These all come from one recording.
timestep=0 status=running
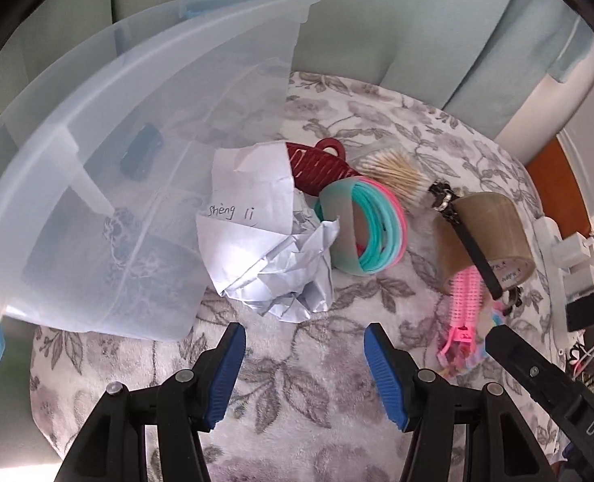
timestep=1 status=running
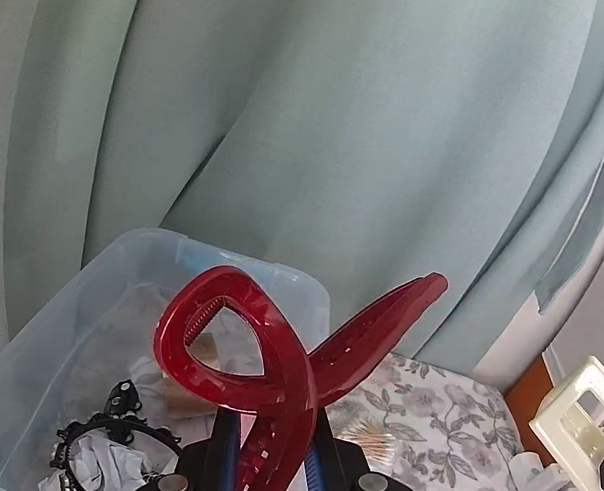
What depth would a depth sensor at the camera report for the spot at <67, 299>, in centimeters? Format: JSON {"estimate_cm": 24.7}
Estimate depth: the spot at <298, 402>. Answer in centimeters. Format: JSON {"estimate_cm": 9.4}
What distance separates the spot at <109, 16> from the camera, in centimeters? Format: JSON {"estimate_cm": 24.0}
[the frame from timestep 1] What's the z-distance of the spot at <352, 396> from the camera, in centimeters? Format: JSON {"estimate_cm": 47.1}
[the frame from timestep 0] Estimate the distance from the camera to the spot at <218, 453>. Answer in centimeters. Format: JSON {"estimate_cm": 11.9}
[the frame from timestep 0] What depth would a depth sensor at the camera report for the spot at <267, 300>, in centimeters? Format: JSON {"estimate_cm": 12.5}
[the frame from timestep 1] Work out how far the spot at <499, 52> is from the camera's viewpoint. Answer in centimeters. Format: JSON {"estimate_cm": 33.5}
